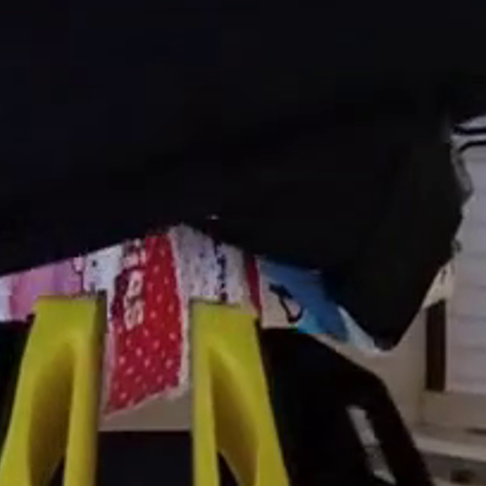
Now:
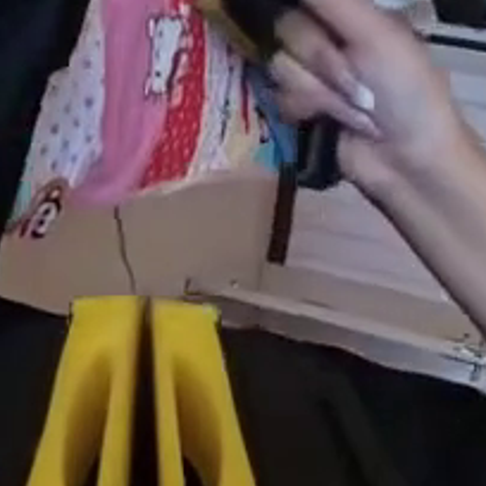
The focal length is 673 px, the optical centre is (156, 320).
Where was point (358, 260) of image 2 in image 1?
out of view
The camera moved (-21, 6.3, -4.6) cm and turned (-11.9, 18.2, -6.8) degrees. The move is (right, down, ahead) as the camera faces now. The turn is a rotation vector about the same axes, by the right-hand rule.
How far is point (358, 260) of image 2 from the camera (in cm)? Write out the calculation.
Match in image 1: out of view, so can't triangulate
Depth ≈ 235.2 cm
